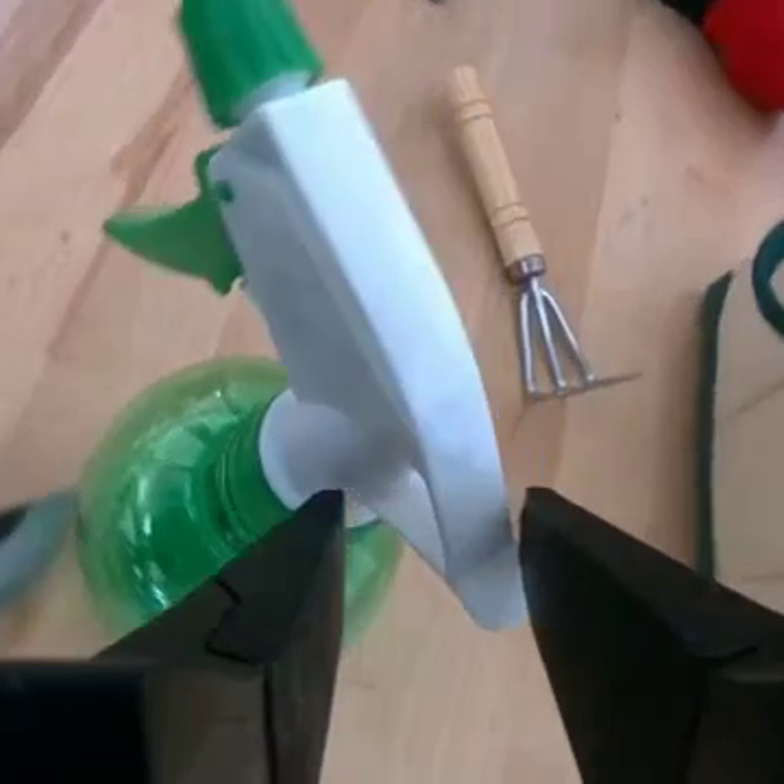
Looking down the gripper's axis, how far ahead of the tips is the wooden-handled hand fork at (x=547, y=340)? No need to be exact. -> 19 centimetres.
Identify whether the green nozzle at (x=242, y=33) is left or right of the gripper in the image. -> Left.
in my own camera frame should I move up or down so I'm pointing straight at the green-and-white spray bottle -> Up.
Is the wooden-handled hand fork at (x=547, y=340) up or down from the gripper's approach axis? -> Down.
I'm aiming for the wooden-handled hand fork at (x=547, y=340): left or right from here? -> Right.
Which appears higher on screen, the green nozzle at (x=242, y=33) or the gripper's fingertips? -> The green nozzle at (x=242, y=33).
